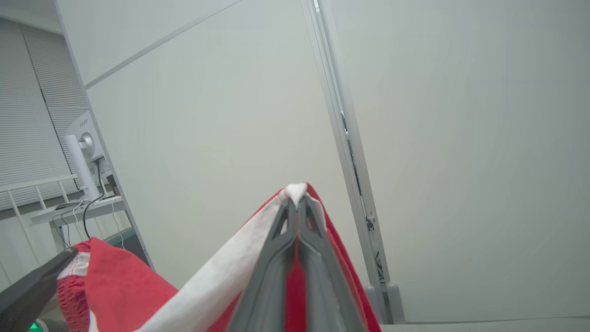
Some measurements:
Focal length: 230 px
Find the distance between the spot at (467, 270) and the camera. Give it in millimetres. Digits only.
645

The spot at (533, 129) — depth, in millimetres? Digits only.
531

What's the depth to the spot at (320, 145), in millimetres? Digits only.
677

